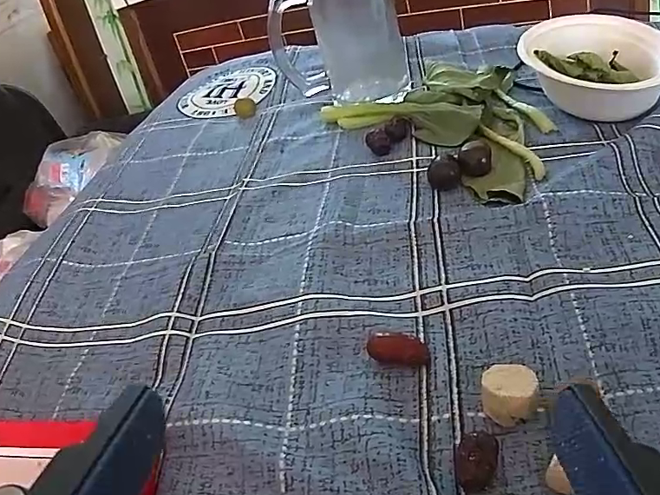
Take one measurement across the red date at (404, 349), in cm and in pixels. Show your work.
Physical span ≈ 3.2 cm
Opposite edges: (366, 345), (429, 352)
Apparent span = √((429 − 366)² + (352 − 345)²) = 63 px
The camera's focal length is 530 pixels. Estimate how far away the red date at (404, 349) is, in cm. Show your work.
Distance from the camera = focal length × physical span / apparent span = 530 × 3.2 / 63 = 26.9 cm
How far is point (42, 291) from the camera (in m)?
0.37
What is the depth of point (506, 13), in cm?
101.0
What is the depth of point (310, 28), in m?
1.09
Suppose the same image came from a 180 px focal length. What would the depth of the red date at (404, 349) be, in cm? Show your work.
Distance from the camera = focal length × physical span / apparent span = 180 × 3.2 / 63 = 9.1 cm
